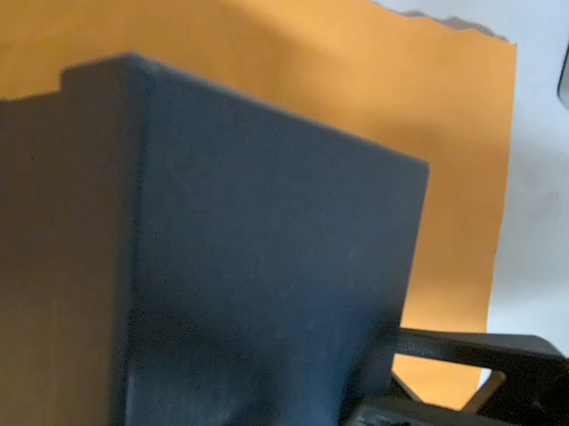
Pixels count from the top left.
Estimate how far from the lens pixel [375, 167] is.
136 millimeters.
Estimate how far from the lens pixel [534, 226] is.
409 millimeters.
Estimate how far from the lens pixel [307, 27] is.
216 millimeters.
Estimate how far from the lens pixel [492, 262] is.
368 millimeters.
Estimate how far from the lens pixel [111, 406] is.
67 millimeters.
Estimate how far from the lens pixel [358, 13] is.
237 millimeters.
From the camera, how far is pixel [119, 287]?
66 millimeters.
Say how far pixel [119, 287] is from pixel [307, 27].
181 millimeters.
